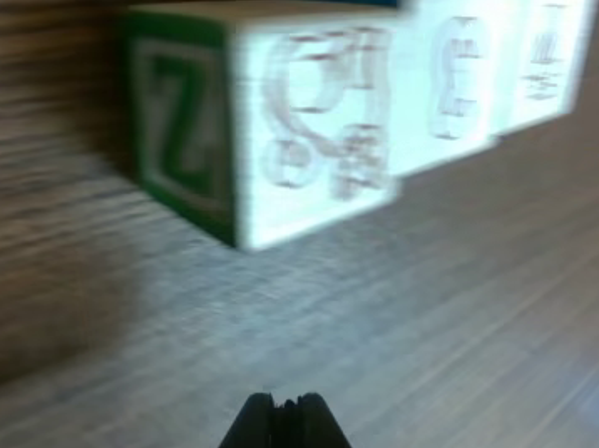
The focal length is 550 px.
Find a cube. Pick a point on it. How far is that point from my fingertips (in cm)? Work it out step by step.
Where the fingertips would meet: at (287, 421), depth: about 9.5 cm
Cube: at (258, 71), depth: about 6.2 cm
Forward = object depth - fingertip depth = 6.2 - 9.5 = -3.3 cm
Right of the fingertips: about -0.3 cm
Down from the fingertips: about -5.2 cm
Total distance = sqrt(forward^2 + right^2 + down^2) = sqrt((-3.3)^2 + (-0.3)^2 + (-5.2)^2) = 6.2 cm
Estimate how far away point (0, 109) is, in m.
0.074
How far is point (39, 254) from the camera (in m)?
0.084
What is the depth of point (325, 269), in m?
0.131
